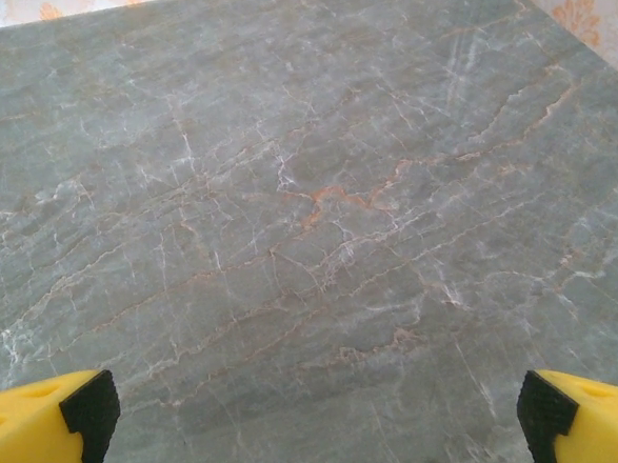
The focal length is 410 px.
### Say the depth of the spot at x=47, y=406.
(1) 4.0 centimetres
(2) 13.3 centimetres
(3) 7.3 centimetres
(3) 7.3 centimetres

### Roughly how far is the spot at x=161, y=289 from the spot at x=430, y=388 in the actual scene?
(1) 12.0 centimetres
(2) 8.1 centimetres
(1) 12.0 centimetres

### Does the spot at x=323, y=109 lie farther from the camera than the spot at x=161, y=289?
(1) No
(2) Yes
(2) Yes

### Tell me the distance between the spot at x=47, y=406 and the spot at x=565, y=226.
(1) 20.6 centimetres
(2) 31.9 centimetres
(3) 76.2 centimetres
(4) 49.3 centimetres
(1) 20.6 centimetres

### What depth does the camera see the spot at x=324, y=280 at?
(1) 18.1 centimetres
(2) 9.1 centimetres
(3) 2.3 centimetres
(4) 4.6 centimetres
(1) 18.1 centimetres

